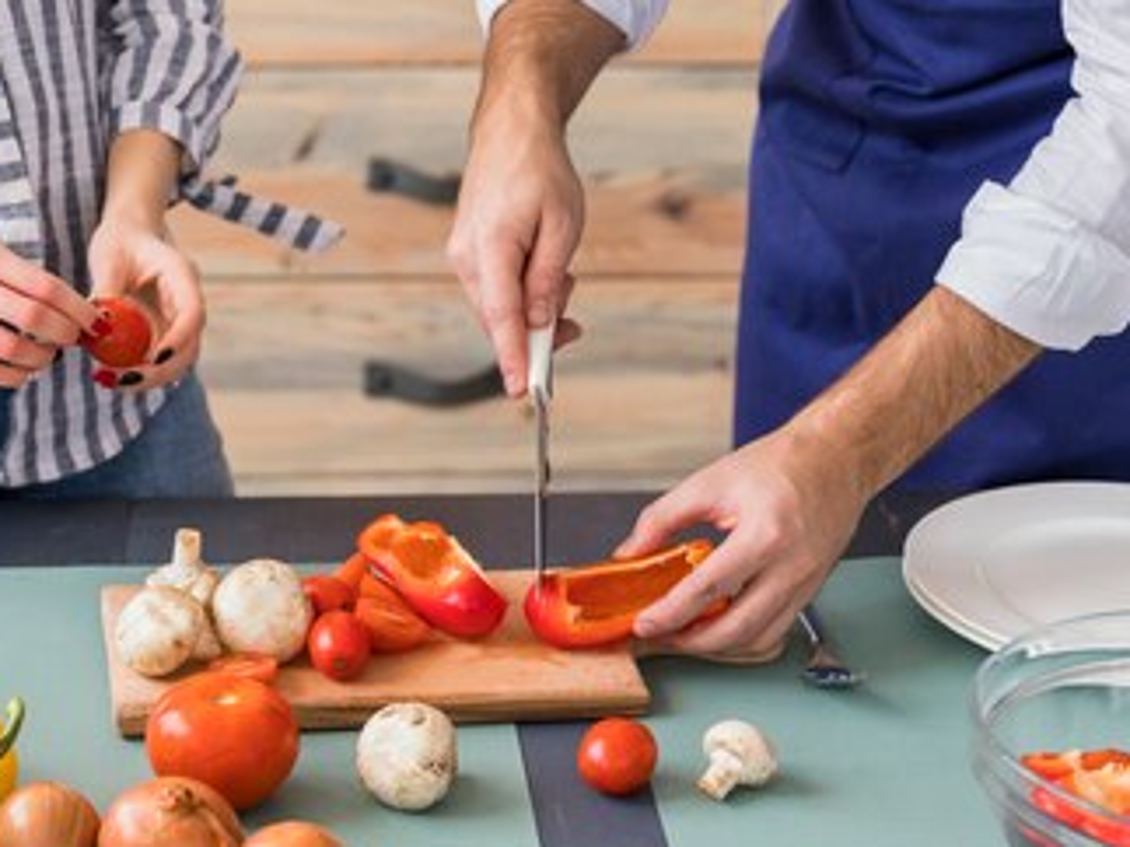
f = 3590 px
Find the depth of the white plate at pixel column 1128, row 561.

2.06 m.

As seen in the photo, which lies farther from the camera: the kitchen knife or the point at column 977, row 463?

The point at column 977, row 463.

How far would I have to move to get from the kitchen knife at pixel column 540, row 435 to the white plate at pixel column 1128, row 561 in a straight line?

0.36 m.

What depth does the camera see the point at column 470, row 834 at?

1.80 m.

